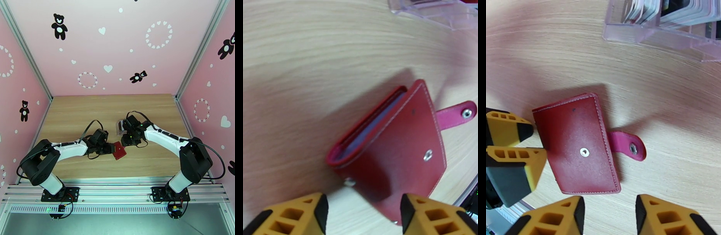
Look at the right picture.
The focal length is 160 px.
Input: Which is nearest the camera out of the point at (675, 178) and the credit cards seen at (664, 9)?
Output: the credit cards seen at (664, 9)
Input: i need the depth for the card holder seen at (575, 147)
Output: 15.4 cm
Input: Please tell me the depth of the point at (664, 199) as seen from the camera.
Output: 15.4 cm
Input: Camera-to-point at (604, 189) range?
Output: 15.7 cm
